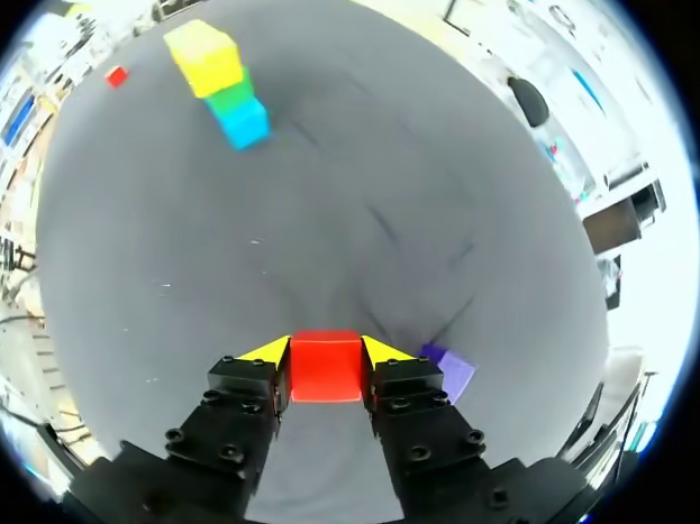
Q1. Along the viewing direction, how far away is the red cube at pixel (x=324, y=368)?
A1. 9.4 cm

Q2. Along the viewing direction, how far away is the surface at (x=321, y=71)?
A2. 18.8 cm

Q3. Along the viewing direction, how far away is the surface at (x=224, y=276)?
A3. 14.2 cm

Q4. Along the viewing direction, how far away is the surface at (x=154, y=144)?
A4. 14.6 cm

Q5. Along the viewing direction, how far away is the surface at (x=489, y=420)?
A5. 15.5 cm

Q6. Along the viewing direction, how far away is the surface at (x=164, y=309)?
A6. 13.0 cm

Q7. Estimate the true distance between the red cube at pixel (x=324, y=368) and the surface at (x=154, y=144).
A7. 24.0 cm

